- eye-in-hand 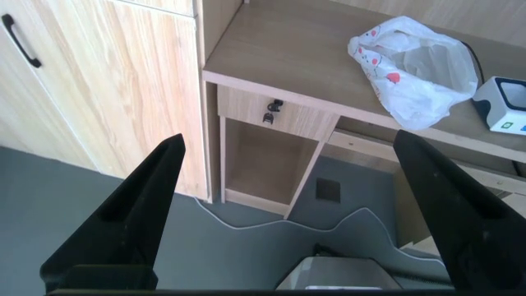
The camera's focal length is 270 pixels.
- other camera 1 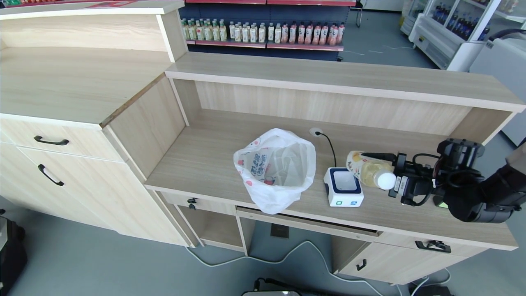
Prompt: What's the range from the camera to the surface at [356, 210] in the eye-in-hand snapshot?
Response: Around 118.9 cm.

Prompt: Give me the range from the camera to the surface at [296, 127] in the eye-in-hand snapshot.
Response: Around 66.6 cm.

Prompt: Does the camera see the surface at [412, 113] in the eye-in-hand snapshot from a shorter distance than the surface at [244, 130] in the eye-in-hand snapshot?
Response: Yep.

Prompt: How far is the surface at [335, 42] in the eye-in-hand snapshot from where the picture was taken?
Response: Around 70.0 cm.

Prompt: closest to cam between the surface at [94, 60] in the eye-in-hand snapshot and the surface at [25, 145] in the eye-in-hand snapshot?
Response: The surface at [94, 60] in the eye-in-hand snapshot.

